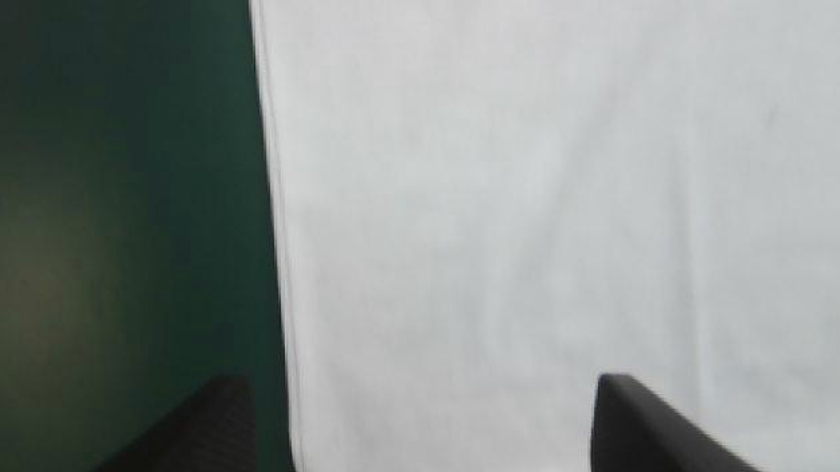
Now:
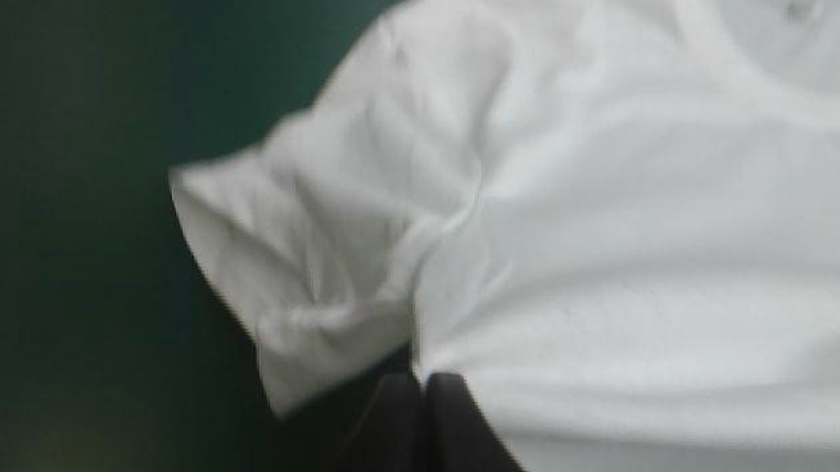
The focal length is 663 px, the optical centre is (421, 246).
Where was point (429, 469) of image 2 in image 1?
on the gripper
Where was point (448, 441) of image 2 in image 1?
on the gripper
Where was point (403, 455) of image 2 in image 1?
on the gripper
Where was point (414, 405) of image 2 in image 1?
on the gripper
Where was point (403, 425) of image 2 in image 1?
on the gripper
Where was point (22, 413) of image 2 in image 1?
out of view
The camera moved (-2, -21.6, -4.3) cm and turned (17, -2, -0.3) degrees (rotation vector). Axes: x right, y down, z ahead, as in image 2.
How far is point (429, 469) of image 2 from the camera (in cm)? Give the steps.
Match in image 1: it moves with the camera, so can't triangulate
Depth ≈ 10.2 cm
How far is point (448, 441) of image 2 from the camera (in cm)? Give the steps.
Match in image 1: it moves with the camera, so can't triangulate
Depth ≈ 9.1 cm
